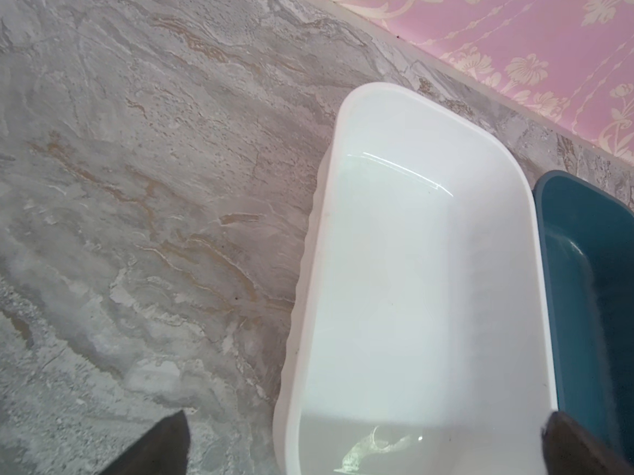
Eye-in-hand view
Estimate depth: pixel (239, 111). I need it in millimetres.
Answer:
Close to 268 mm.
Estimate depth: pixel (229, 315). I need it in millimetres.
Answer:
Close to 224 mm.
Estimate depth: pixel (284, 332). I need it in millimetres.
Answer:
Close to 231 mm.
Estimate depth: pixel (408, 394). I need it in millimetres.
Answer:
Close to 243 mm.
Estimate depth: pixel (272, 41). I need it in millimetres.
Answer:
Close to 299 mm.
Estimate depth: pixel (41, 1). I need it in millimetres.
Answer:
Close to 243 mm.
